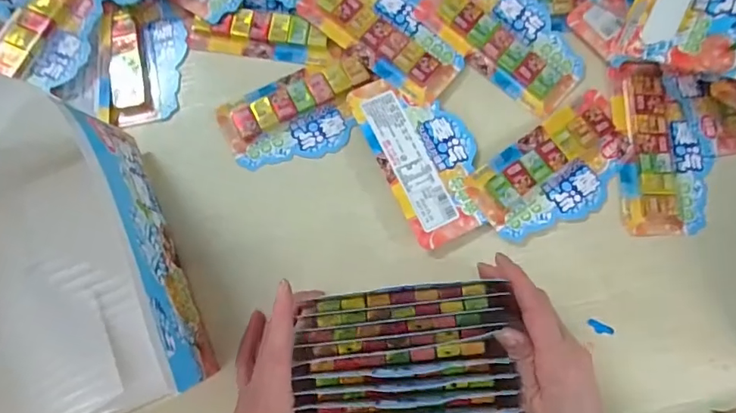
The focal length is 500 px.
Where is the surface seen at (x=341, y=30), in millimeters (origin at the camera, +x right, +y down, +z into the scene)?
(-22, -151, 425)

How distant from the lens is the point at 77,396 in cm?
39.4

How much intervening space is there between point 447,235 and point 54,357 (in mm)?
319

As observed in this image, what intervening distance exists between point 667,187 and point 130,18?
1.544 ft

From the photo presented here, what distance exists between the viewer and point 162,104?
16.61 inches

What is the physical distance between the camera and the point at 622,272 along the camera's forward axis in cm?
38.9

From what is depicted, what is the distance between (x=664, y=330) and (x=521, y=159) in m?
0.168

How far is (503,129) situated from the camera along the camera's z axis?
41.5 centimetres

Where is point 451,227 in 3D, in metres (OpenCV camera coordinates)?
(0.065, 0.016, 0.388)

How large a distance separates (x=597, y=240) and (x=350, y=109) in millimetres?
227

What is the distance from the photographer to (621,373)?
0.371 metres

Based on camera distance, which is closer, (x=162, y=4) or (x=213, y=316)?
(x=213, y=316)

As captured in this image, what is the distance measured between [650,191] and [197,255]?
1.201 feet

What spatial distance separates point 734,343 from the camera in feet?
1.232

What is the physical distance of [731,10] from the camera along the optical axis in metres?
0.368

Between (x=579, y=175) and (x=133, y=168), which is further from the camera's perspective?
(x=579, y=175)

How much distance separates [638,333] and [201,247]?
0.348m

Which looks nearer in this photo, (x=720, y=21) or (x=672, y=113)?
(x=720, y=21)

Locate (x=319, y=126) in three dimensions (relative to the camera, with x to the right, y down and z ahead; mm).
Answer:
(-41, -67, 418)

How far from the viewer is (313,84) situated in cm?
42.0

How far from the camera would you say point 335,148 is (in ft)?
1.362
